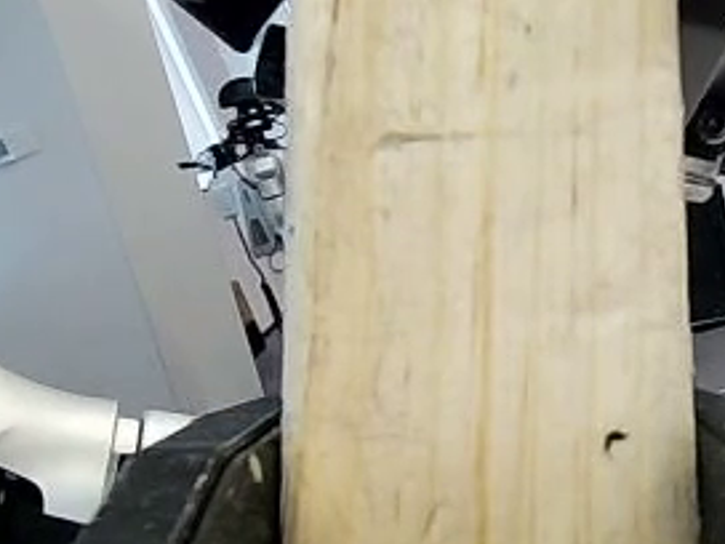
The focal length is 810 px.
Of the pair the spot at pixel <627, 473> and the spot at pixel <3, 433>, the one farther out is the spot at pixel <3, 433>.
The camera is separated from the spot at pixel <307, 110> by 89 mm.
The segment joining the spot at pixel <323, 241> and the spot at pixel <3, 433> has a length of 292 mm.
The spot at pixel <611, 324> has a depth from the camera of 80 mm.
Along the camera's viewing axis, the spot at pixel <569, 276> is 82 mm out.
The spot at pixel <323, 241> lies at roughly 85 mm from the camera.
